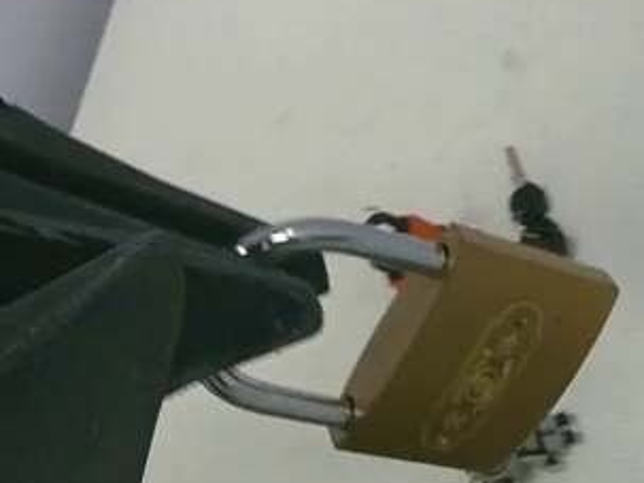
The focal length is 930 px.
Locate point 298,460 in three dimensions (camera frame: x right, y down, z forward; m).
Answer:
(-0.012, 0.130, 0.577)

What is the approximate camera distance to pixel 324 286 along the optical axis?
0.213 meters

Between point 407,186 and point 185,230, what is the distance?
0.387 m

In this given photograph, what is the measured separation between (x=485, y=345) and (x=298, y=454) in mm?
375

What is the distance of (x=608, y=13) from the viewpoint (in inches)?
20.17

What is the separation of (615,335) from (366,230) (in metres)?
0.287

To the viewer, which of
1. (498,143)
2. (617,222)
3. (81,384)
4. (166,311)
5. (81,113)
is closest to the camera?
(81,384)

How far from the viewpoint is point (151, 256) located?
140mm

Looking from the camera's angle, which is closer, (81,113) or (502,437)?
(502,437)

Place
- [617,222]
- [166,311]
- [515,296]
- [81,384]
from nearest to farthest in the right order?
[81,384] < [166,311] < [515,296] < [617,222]

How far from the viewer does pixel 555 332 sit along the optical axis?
0.224 metres

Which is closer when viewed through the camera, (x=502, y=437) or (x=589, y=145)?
(x=502, y=437)

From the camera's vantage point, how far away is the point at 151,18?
0.857m

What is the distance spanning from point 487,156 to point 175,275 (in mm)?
414

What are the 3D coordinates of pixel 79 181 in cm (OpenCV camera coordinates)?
(-4.9, -1.3, 19.9)

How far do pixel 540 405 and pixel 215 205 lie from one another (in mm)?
95

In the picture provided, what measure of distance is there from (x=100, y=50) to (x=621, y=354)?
625 mm

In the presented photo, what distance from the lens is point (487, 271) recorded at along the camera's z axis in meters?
0.213

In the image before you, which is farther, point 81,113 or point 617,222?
point 81,113

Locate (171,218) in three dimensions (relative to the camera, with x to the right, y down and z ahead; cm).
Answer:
(-3.1, -0.5, 20.4)

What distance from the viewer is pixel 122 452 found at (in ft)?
0.428

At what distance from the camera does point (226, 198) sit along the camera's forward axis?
0.700 metres

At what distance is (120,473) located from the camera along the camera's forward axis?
13.1 cm
